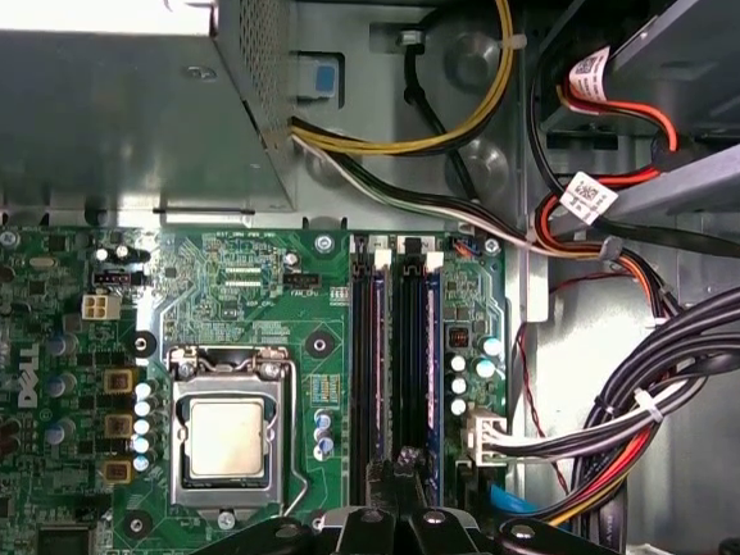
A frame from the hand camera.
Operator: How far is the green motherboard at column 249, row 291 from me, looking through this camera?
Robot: ~9 inches.
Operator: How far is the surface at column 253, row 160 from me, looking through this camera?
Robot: ~6 inches.
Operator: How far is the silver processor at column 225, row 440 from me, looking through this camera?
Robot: ~8 inches.
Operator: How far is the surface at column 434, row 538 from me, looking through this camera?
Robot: ~4 inches.
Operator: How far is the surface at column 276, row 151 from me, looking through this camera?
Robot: ~6 inches.
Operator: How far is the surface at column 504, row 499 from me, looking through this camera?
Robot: ~7 inches.
